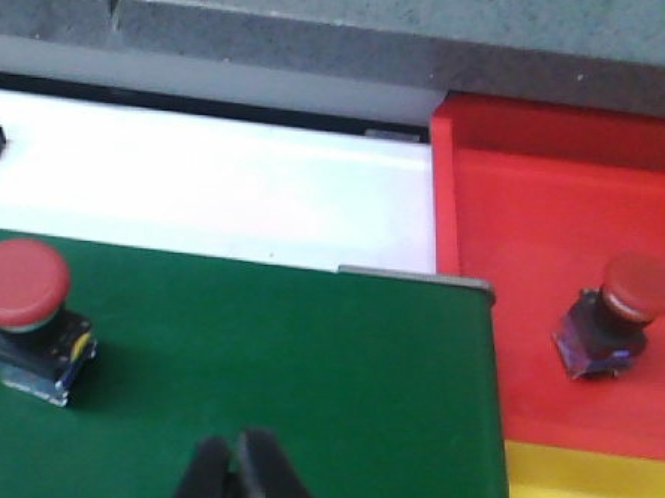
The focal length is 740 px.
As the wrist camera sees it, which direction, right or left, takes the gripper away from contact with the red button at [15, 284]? right
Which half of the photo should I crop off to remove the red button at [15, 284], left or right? left
